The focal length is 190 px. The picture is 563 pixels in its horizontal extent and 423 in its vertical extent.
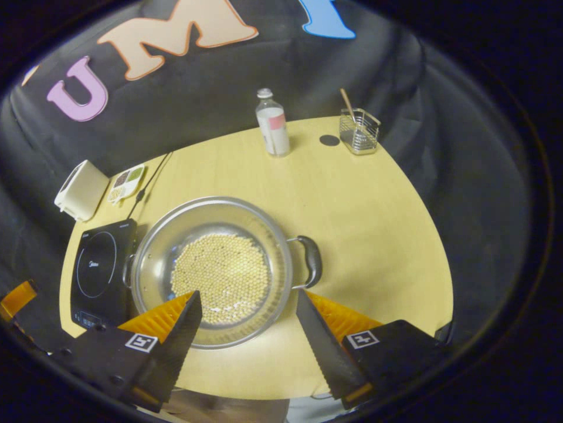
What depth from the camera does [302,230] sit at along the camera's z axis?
338 mm

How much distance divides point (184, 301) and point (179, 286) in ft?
0.79

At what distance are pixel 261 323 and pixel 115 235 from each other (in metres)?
0.40

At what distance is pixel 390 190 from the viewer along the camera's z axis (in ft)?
1.20

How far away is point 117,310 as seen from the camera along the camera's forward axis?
219 mm

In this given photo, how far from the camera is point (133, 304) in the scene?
0.861 feet

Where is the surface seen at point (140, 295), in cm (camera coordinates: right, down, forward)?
(-24.4, 17.4, 23.3)

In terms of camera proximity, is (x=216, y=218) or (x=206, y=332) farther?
(x=216, y=218)

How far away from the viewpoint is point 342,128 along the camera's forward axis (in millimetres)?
420

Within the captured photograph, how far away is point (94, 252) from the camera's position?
0.29 metres

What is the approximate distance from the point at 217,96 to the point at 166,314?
58.4cm

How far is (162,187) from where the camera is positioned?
1.514 ft

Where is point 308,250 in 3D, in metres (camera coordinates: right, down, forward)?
(0.037, 0.057, 0.238)

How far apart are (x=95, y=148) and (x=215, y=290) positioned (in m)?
0.70

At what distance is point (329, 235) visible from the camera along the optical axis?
32.5 centimetres

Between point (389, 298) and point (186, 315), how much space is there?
301 mm

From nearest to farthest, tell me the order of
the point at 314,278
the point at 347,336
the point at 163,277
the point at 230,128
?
the point at 347,336, the point at 314,278, the point at 163,277, the point at 230,128

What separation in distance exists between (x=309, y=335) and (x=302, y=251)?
0.704 feet

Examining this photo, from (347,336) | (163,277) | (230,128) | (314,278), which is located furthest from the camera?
(230,128)

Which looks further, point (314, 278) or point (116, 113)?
point (116, 113)

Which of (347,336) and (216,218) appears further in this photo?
(216,218)

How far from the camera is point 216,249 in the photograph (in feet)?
1.10

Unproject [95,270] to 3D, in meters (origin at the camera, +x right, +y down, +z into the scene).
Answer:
(-0.439, 0.165, 0.262)
